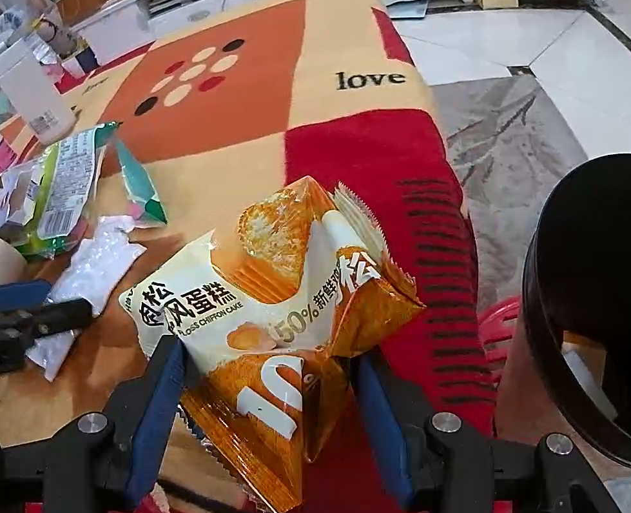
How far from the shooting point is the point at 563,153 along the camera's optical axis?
0.831m

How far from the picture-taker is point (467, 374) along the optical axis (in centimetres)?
15.3

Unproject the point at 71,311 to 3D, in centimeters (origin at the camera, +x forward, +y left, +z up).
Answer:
(19.6, 13.9, -3.3)

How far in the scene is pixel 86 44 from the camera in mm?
1684

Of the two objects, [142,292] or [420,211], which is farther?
[420,211]

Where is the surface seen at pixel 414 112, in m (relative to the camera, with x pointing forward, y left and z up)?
(0.261, -0.072, 0.099)

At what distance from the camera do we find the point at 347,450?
0.144m

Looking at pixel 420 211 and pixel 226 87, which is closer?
pixel 420 211

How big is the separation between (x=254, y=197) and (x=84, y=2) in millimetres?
1995

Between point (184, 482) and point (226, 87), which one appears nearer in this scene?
point (184, 482)

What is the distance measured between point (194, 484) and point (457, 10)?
1864mm

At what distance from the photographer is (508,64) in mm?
1099

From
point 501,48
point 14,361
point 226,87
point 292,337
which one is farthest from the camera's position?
point 501,48

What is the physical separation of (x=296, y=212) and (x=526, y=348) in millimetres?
159

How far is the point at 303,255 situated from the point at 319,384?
0.123ft

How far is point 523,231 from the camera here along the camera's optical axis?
29.39 inches

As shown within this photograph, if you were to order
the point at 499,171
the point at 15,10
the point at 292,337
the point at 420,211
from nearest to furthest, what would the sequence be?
the point at 292,337, the point at 420,211, the point at 499,171, the point at 15,10

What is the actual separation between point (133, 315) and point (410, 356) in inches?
4.36

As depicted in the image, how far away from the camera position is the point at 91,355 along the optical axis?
0.203 metres

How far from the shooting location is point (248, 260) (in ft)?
0.394

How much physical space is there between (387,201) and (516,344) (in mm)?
118

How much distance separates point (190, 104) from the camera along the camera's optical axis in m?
0.351

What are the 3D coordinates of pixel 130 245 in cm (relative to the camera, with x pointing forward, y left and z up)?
(24.5, 12.3, 0.7)
